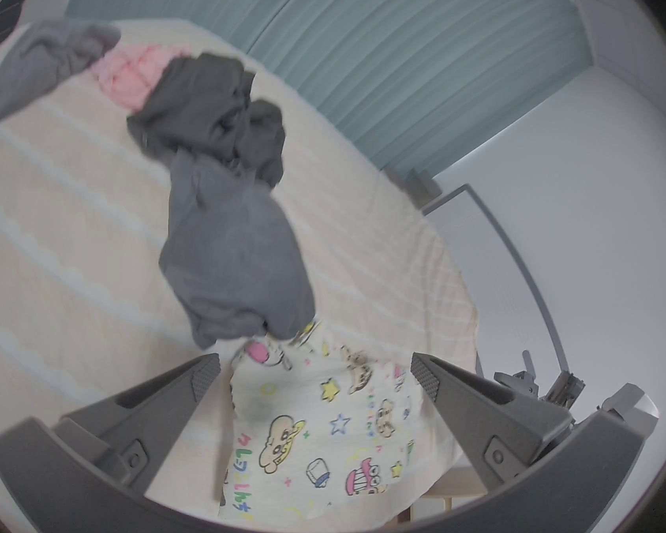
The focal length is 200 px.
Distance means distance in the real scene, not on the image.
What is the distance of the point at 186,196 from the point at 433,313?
73.7cm

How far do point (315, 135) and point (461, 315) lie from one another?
0.902 metres

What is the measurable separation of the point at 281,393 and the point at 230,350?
6.9 centimetres

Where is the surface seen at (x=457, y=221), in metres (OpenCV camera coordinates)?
(0.885, -0.308, 1.311)

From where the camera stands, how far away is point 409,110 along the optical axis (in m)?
1.182

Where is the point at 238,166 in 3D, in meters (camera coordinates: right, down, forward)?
(-0.115, -0.122, 0.218)

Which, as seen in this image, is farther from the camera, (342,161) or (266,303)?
(342,161)

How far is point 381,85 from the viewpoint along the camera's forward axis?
1030mm

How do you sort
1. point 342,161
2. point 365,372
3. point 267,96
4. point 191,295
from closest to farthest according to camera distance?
point 191,295
point 365,372
point 267,96
point 342,161

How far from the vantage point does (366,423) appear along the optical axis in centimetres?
19.8

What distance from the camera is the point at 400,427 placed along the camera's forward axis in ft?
0.770

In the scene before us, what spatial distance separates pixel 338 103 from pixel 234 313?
1479 mm

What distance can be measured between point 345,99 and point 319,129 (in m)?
0.668

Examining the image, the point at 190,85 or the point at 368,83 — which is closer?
the point at 190,85

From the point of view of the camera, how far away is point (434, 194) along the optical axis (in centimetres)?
148.4

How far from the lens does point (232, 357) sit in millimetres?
174

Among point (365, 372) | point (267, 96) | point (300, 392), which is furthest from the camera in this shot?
point (267, 96)

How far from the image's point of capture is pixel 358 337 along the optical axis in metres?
0.321

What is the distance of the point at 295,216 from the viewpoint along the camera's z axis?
1.126 ft

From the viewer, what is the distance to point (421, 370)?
91 mm

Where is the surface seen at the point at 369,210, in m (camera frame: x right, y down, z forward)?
(0.120, -0.184, 0.658)

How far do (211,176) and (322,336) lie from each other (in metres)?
0.234

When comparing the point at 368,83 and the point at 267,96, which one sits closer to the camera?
the point at 267,96
